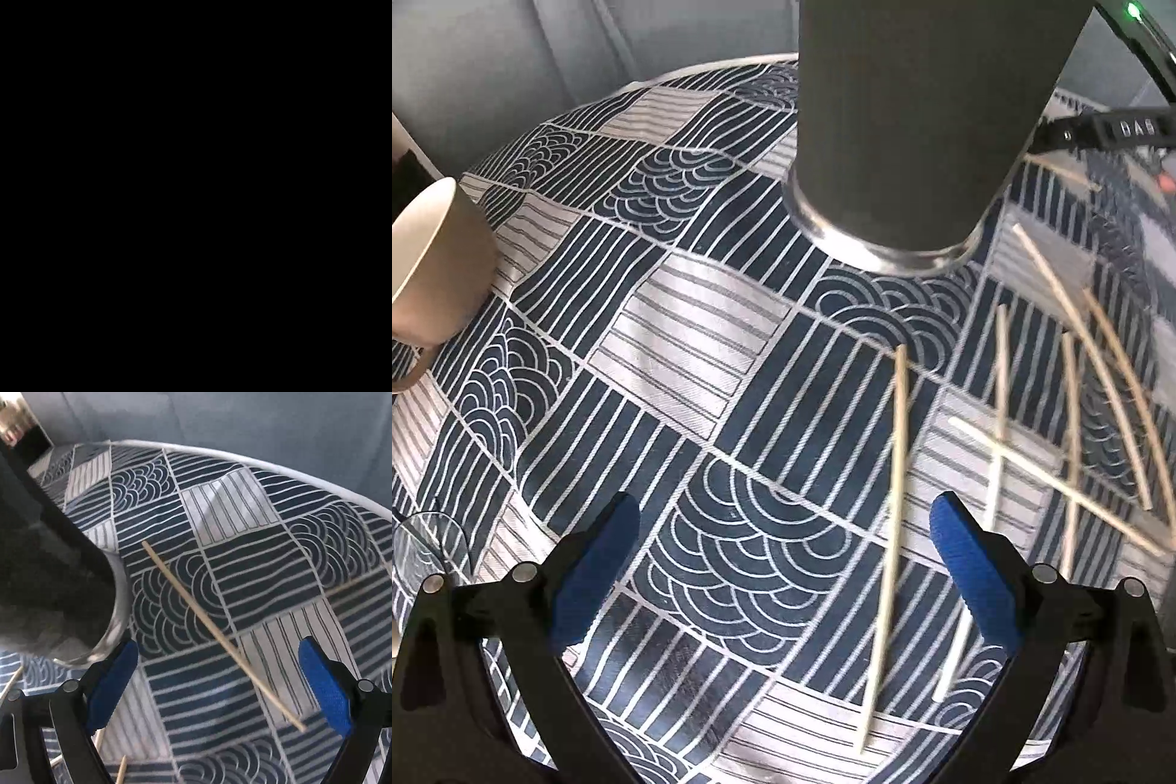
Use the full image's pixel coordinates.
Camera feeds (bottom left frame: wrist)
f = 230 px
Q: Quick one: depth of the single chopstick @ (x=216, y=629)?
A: 15.8 centimeters
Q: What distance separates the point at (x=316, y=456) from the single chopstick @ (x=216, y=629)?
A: 17.7 centimeters
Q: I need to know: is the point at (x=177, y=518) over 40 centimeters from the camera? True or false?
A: false
